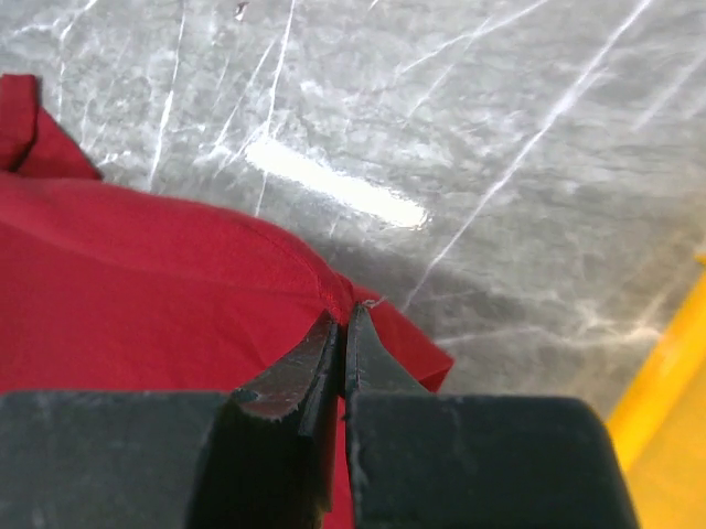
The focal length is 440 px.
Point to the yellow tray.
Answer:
[673,419]

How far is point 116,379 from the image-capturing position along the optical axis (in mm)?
306

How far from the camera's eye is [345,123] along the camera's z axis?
0.312 m

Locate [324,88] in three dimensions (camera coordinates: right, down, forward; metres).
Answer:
(-0.027, -0.127, 0.316)

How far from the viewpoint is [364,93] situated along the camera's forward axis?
307mm

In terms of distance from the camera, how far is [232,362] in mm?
278

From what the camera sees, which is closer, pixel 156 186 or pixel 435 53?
pixel 435 53

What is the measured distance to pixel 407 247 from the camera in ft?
0.982

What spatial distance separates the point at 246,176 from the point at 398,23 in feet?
0.516

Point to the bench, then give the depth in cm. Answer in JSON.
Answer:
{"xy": [496, 132], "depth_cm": 27.9}

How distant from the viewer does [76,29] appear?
39.2 centimetres

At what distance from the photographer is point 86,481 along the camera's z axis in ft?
0.098

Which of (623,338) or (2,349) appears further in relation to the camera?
(2,349)

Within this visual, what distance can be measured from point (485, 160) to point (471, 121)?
2.7 cm

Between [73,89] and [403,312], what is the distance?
0.365 m

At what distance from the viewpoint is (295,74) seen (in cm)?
32.4

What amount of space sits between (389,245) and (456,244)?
4.5 centimetres

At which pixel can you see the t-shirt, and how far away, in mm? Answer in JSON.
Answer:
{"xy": [145, 277], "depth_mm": 290}

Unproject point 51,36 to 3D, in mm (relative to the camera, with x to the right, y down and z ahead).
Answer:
(-291, -212, 402)

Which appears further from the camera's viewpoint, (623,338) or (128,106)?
(128,106)
